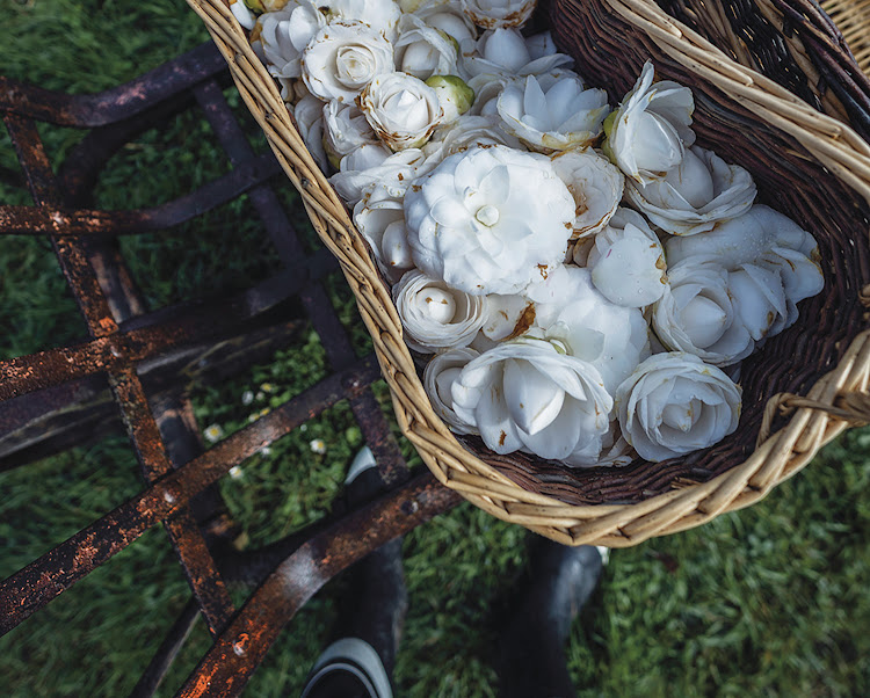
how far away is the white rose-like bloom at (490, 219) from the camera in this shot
16.8 inches

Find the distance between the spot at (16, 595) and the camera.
17.9 inches

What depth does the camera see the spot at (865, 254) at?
16.5 inches

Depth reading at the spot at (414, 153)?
18.5 inches

